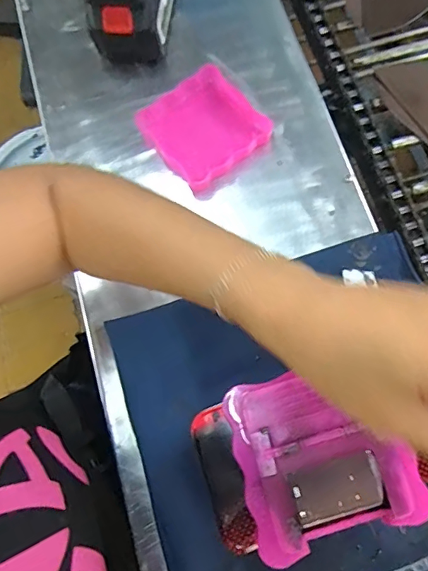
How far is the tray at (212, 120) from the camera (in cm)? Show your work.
Edge pixels: (160, 158), (244, 95)
True span ≈ 11.1 cm
Span in the image = √((244 − 160)² + (158 − 95)²) = 105 px
Focal length ≈ 480 px
Depth = focal length × true span ÷ span in the image = 480 × 11.1 ÷ 105 = 50.7 cm
